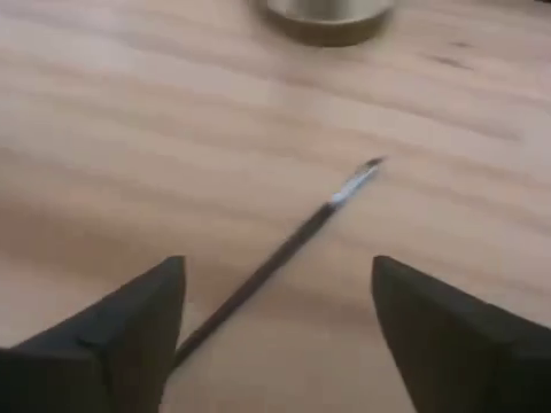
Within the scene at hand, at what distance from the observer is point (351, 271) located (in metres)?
0.174

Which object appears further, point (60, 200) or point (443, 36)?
point (443, 36)

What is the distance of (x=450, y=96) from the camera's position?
9.11 inches

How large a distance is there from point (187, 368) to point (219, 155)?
105mm

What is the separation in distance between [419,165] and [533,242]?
0.064m

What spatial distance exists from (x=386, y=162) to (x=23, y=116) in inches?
7.87

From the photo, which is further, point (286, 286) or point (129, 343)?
point (286, 286)

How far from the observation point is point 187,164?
7.54 inches

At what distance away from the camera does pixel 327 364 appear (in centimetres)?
15.5

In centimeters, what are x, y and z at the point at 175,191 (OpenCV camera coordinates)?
(-5.0, -0.8, 18.4)

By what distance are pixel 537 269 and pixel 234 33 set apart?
21.3 centimetres

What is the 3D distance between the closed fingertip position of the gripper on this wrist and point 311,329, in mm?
62

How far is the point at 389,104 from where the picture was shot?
224mm

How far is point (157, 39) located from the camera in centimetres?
23.2

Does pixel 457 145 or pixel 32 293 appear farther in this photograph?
pixel 457 145

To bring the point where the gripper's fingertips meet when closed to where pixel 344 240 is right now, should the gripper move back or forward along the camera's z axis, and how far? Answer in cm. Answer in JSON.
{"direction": "forward", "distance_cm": 7.1}

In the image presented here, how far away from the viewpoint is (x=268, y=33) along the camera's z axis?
243mm

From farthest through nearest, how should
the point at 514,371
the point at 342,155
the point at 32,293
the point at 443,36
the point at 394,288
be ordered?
the point at 443,36 > the point at 342,155 > the point at 32,293 > the point at 394,288 > the point at 514,371

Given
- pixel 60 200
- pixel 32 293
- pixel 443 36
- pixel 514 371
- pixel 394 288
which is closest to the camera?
pixel 514 371

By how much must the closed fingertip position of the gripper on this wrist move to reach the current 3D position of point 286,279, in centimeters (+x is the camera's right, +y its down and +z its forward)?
(0.3, 1.3, 6.0)

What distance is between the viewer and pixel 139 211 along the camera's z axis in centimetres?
17.7

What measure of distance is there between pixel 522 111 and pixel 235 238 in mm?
187

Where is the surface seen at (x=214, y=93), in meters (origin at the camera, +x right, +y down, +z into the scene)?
(-0.036, -0.066, 0.216)

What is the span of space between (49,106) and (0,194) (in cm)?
5.8

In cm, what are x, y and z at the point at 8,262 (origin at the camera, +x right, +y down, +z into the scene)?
(-12.1, 2.5, 15.9)

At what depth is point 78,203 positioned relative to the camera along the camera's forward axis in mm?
175

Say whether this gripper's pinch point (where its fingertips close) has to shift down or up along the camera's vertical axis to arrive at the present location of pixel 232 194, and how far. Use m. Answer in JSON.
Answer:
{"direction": "up", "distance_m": 0.025}
